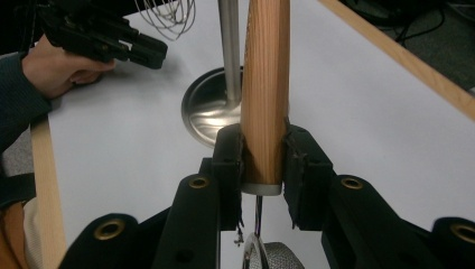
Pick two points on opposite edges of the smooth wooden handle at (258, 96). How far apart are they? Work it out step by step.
Real size ≈ 1.8 cm
Endpoints: (242, 95), (287, 98)
Apparent size = sqrt((287 - 242)^2 + (98 - 95)^2) = 45 px
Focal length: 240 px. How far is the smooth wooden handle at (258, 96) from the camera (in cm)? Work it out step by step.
Depth = focal length * real size / apparent size = 240 * 1.8 / 45 = 9.6 cm
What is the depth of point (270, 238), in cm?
24.9
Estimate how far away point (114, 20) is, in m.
0.32
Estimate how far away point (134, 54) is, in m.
0.30
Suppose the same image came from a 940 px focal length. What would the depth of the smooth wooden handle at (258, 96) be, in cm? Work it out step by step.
Depth = focal length * real size / apparent size = 940 * 1.8 / 45 = 37.6 cm
